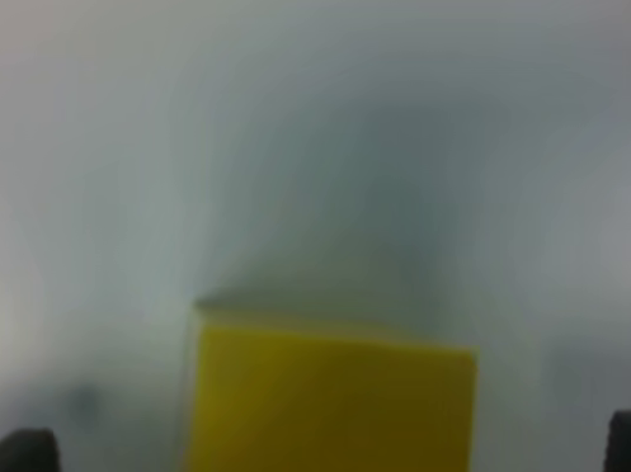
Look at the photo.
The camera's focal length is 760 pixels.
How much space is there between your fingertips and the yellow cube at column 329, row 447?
0.023 meters, roughly.
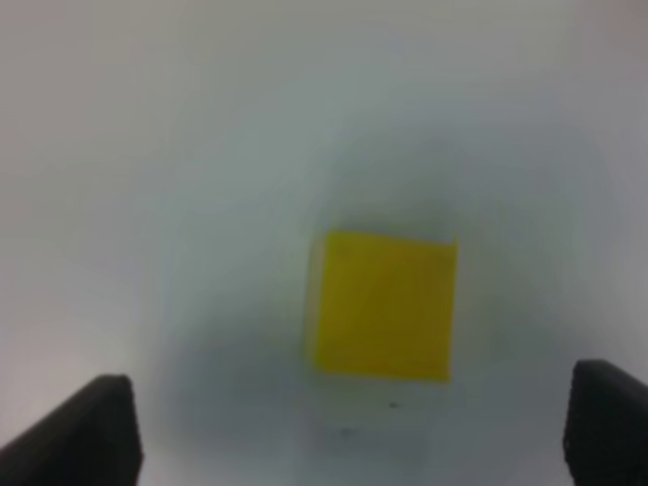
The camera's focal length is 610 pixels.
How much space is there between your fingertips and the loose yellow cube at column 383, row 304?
0.051 meters, roughly.
